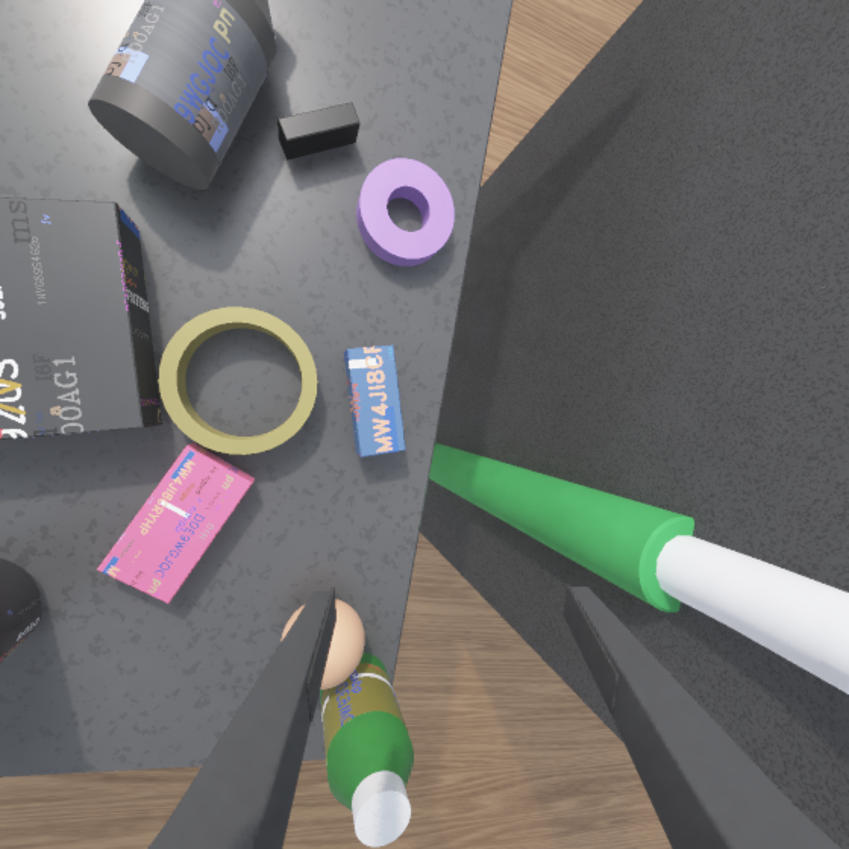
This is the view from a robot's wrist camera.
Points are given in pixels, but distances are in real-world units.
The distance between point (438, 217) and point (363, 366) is 0.12 metres.
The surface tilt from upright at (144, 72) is 82 deg.
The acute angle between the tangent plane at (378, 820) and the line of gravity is 90 deg.
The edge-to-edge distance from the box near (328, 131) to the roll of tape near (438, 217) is 0.03 metres.
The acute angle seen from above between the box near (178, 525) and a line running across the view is 56 deg.
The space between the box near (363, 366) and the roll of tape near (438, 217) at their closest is 0.06 metres.
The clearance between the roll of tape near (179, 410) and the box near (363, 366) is 0.02 metres.
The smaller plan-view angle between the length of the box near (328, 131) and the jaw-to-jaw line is 22 deg.
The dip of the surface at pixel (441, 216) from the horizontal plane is 0 deg.
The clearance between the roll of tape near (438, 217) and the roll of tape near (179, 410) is 0.09 metres.
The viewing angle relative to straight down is 17 deg.
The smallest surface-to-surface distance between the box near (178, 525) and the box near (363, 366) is 0.07 metres.
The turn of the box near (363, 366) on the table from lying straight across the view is 83 deg.
